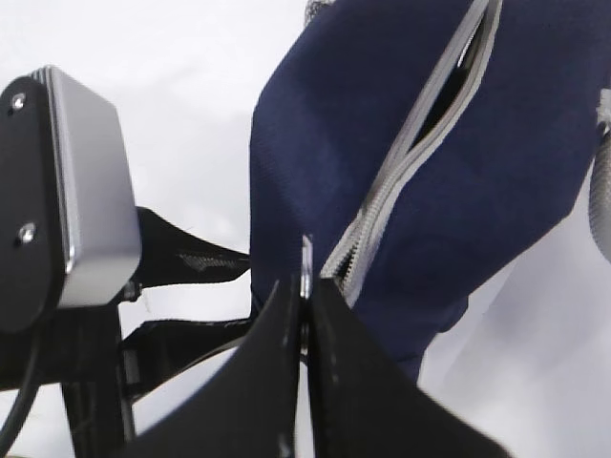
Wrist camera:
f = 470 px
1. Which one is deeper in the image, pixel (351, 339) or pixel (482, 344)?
I think pixel (482, 344).
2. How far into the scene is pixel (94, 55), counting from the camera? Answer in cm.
53.8 centimeters, roughly.
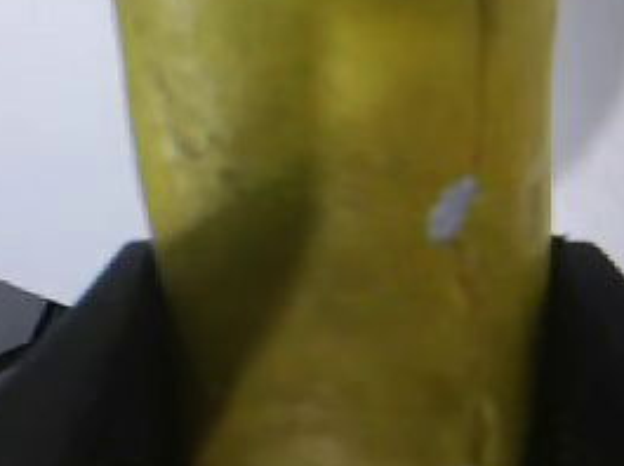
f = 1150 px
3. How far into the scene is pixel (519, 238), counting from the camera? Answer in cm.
9.9 centimeters, roughly.
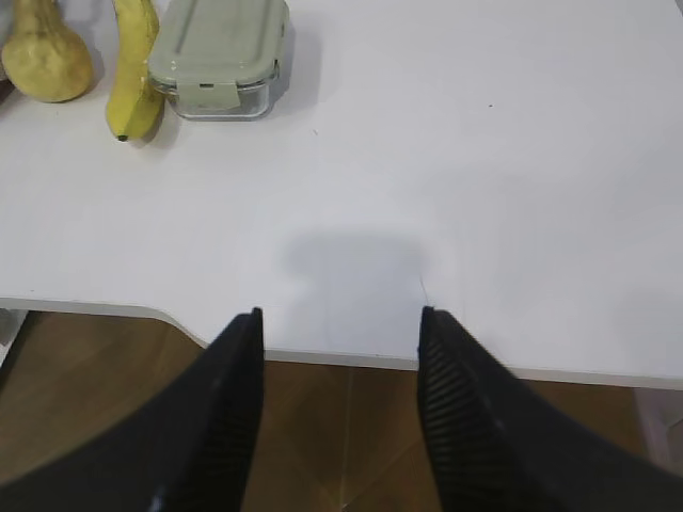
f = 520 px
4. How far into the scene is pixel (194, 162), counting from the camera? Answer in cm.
43.6 centimeters, roughly.
